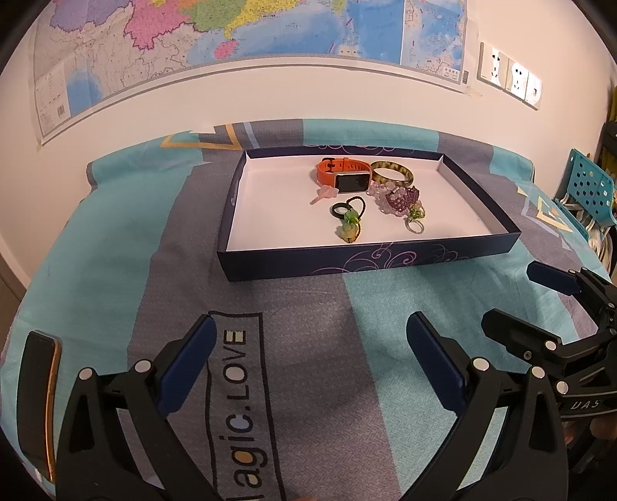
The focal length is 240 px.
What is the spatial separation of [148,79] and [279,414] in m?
0.47

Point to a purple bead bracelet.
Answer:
[403, 198]

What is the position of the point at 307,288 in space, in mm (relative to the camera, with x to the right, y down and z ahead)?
(-2, 29, 173)

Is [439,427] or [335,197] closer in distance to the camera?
[439,427]

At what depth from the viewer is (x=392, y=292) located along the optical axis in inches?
6.75

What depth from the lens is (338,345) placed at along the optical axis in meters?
0.14

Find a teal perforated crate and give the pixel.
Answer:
[586,189]

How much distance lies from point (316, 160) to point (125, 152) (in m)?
0.35

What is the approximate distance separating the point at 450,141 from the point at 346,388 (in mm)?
459

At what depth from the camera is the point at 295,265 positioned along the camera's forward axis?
0.553ft

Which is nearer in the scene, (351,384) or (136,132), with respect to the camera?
(351,384)

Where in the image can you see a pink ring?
(324, 194)

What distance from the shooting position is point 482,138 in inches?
14.83

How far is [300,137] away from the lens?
347 mm

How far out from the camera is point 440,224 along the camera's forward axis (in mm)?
230

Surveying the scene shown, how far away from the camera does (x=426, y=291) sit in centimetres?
17.2

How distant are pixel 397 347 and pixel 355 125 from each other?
0.34 m

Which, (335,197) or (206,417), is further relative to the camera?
(335,197)

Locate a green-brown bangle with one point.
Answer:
[391, 172]

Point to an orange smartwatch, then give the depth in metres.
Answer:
(343,175), 0.243 metres

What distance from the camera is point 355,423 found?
106 mm

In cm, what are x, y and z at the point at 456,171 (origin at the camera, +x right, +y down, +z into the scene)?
(21.3, -11.3, 28.6)

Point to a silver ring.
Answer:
[414,227]
